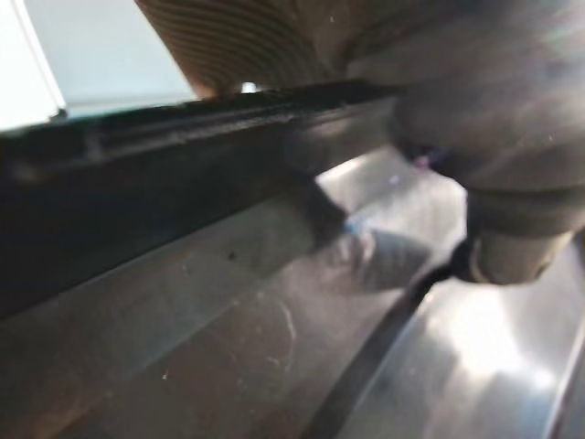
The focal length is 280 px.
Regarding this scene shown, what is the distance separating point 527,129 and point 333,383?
84 mm

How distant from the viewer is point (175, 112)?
41 millimetres

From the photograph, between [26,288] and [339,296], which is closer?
[26,288]

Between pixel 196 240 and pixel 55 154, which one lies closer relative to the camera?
pixel 55 154

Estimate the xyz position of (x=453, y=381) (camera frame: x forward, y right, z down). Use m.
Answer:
(0.100, 0.055, 0.054)

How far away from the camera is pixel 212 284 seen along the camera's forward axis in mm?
70

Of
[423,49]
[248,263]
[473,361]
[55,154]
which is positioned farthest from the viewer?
[473,361]

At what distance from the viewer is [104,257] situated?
0.141ft

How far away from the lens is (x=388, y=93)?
6.3 cm

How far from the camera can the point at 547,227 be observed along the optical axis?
76 millimetres

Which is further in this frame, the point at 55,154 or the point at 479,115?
the point at 479,115

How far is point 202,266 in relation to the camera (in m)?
0.067

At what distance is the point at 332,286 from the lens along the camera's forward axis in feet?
0.282

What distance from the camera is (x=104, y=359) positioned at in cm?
5.2

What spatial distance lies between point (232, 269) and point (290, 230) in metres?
0.019

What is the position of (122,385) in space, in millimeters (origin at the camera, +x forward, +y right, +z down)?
(53, -34, 30)

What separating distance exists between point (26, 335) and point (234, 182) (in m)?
0.076

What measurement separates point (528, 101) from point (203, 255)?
0.251 feet

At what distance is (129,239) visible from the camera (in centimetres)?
4.5

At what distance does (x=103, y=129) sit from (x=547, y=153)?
0.276ft

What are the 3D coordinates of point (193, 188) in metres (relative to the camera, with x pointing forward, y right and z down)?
(0.048, -0.019, -0.007)

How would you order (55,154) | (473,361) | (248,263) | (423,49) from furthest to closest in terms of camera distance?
1. (473,361)
2. (248,263)
3. (423,49)
4. (55,154)
